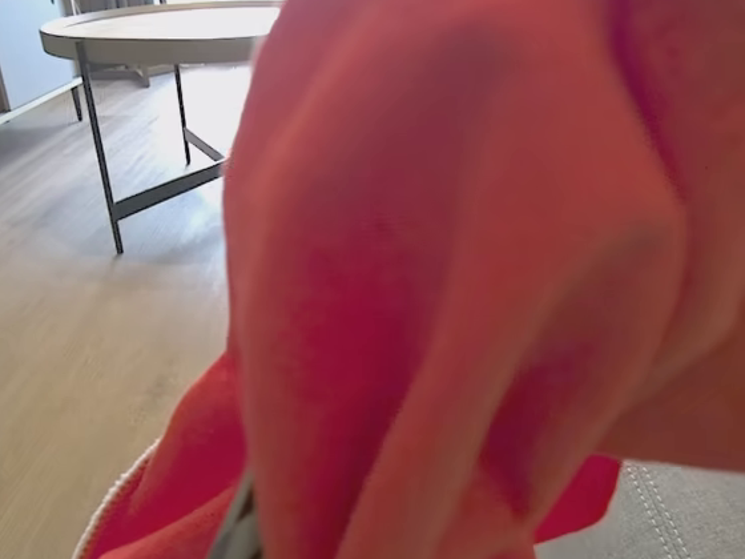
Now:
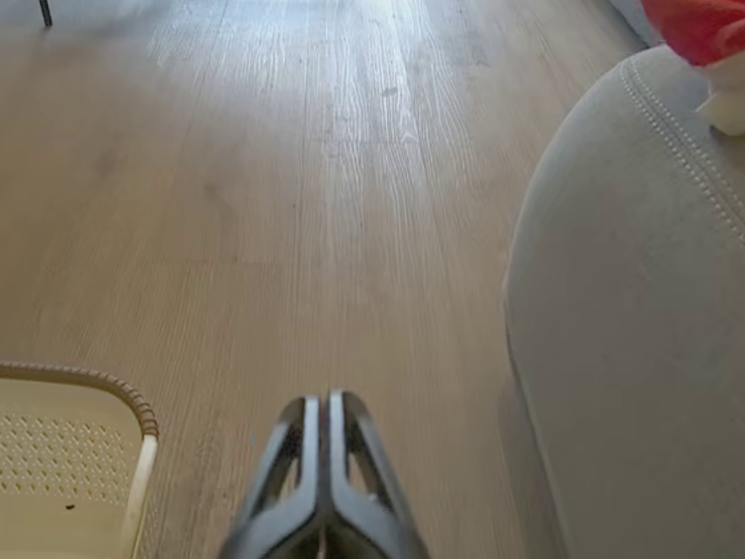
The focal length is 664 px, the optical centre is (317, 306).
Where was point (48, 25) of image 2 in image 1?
[119, 254]
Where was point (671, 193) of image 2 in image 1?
[626, 507]
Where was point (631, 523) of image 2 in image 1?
out of view
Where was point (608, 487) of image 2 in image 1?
out of view
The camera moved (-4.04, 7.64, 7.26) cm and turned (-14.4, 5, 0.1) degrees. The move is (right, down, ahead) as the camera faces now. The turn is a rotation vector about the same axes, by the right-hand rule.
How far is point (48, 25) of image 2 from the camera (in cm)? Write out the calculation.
Match in image 1: (119, 254)
Lens distortion: small
Without the rotation = (119, 254) rotated by (14.4, -5, -0.1) degrees = (41, 75)
Disparity in y = 75 - 25 = 50 px
Pixels from centre = 75 - 306 = -231 px
Depth = (focal length * move down - pixels from centre * move ahead) / disparity = (664 * 7.64 - (-231) * 7.26) / 50 = (5072.96 - (-1677.06)) / 50 = 6750.02 / 50 = 135.0 cm
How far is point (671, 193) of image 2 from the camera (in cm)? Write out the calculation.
Match in image 1: (626, 507)
Lens distortion: small
Without the rotation = (626, 507) rotated by (14.4, -5, -0.1) degrees = (547, 330)
Disparity in y = 330 - 193 = 137 px
Pixels from centre = 330 - 306 = 24 px
Depth = (focal length * move down - pixels from centre * move ahead) / disparity = (664 * 7.64 - 24 * 7.26) / 137 = (5072.96 - 174.24) / 137 = 4898.72 / 137 = 35.8 cm
